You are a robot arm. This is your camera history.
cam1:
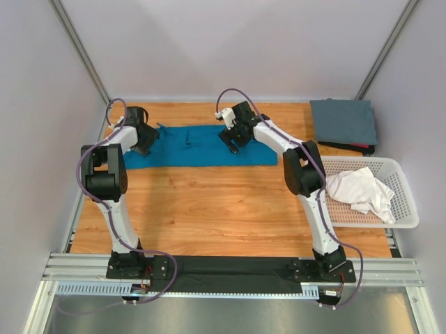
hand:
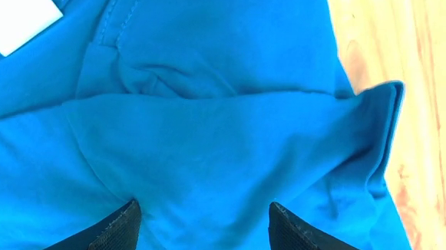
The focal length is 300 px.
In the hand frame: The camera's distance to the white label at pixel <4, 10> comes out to 0.102 m.
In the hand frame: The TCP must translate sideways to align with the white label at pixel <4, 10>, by 0.068 m to the left.
